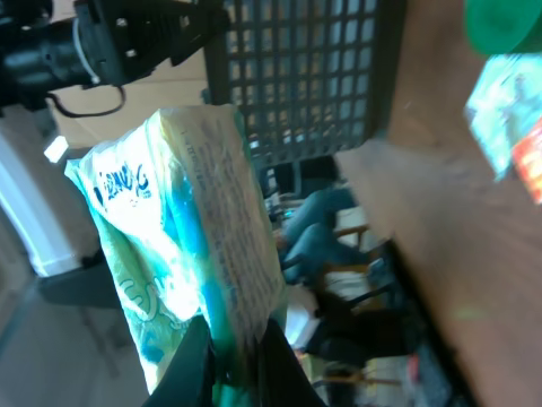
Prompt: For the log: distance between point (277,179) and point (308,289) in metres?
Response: 2.68 m

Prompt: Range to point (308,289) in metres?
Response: 0.48 m

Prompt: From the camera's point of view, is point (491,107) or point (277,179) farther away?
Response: point (277,179)

